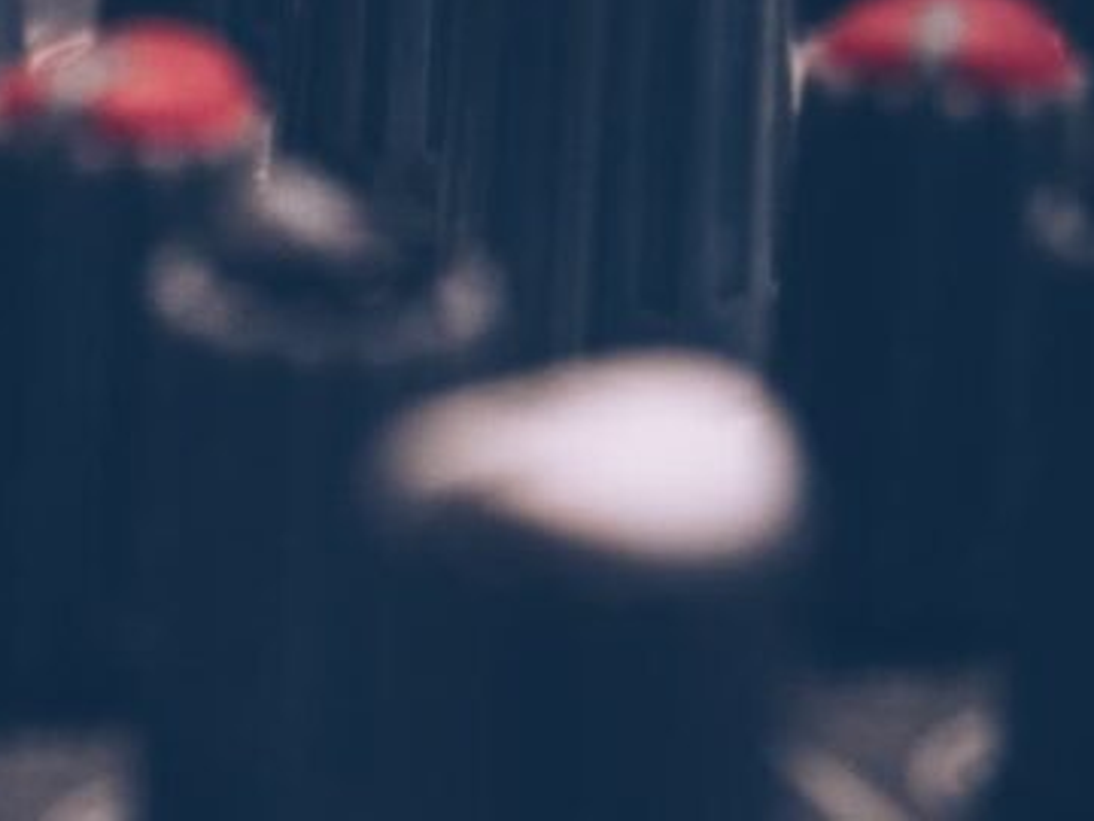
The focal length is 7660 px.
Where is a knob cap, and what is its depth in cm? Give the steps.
Location: (74, 348)
Opposite edges: (10, 710), (123, 25)
Size in the image = sqrt((123 - 10)^2 + (710 - 25)^2) = 694 px
Physical size ≈ 1.8 cm
Depth = focal length * physical size / size in the image = 7660 * 1.8 / 694 = 19.9 cm
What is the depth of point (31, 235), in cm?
20.1
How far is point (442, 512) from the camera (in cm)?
17.6
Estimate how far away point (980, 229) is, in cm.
20.4
